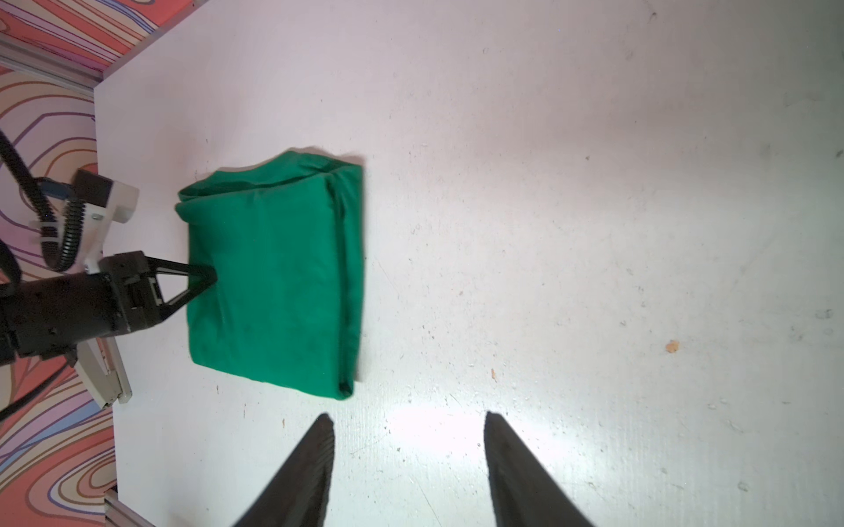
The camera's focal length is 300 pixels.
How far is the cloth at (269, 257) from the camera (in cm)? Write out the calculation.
Real size: about 22.7 cm
Endpoints: (268, 161), (271, 382)
Size in the image = sqrt((271 - 268)^2 + (382 - 161)^2) = 221 px
Distance = focal length * real size / size in the image = 300 * 22.7 / 221 = 30.8 cm
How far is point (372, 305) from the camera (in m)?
0.273
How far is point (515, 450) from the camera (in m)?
0.074
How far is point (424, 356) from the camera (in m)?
0.250
